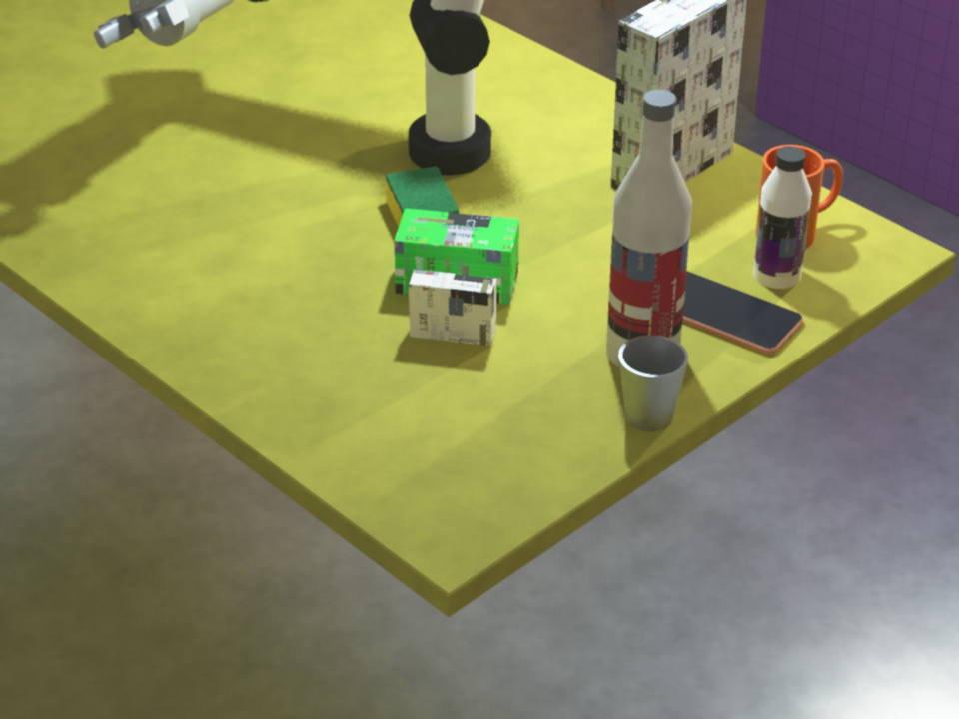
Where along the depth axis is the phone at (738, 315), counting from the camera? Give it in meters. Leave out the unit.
2.14

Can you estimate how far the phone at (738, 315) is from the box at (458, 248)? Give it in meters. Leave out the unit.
0.30

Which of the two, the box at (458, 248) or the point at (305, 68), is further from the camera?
point at (305, 68)

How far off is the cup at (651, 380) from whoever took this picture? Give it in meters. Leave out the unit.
1.95

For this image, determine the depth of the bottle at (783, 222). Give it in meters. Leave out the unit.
2.14

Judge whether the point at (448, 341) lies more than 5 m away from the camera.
No.

